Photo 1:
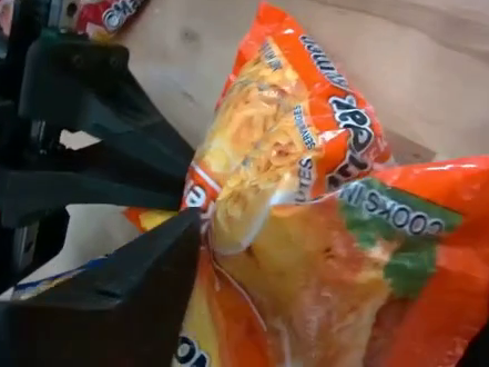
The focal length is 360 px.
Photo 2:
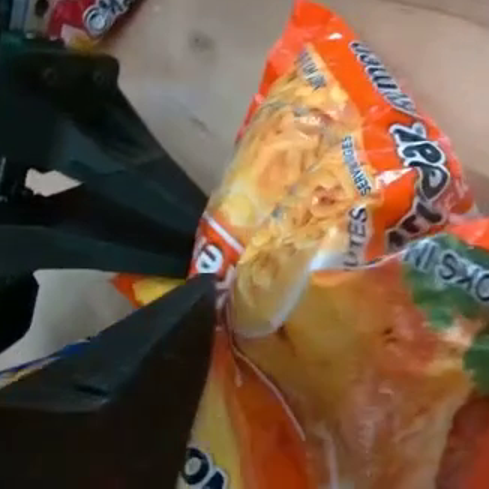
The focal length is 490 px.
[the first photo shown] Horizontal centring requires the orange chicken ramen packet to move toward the left.
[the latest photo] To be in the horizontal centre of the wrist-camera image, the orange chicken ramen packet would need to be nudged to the left.
